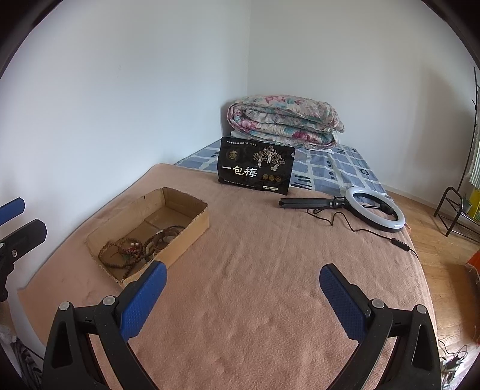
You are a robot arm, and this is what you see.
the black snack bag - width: 0.148 meters
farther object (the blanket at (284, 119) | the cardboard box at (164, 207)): The blanket
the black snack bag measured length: 0.235 meters
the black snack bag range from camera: 0.565 meters
